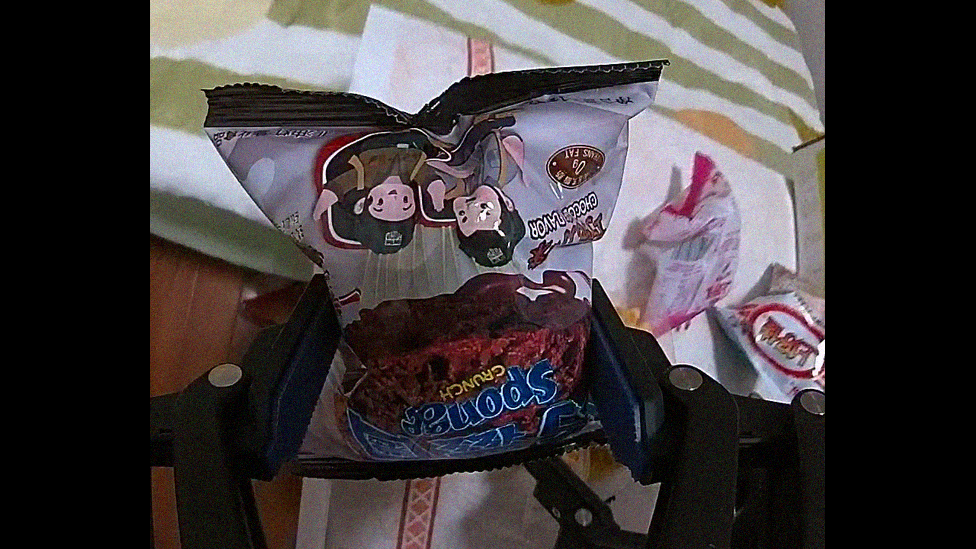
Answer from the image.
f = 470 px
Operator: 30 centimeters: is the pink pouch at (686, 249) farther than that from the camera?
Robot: no
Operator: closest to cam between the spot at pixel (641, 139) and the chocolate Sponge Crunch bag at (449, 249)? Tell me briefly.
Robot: I'd say the chocolate Sponge Crunch bag at (449, 249).
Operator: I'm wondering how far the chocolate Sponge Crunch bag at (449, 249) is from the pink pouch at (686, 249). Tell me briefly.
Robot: I'd say 17.2 centimeters.
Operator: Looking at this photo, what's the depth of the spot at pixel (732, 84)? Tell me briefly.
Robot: It's roughly 61.5 centimeters from the lens.
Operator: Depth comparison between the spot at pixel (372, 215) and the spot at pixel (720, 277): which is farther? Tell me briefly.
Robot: The more distant is the spot at pixel (720, 277).
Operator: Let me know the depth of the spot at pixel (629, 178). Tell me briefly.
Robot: Somewhere near 26.4 centimeters.
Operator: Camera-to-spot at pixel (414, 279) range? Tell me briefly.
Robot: Roughly 9.2 centimeters.
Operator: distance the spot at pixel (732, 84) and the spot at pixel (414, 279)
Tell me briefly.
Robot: Best guess: 71.5 centimeters.
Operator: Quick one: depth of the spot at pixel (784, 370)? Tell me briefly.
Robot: 24.3 centimeters from the camera.
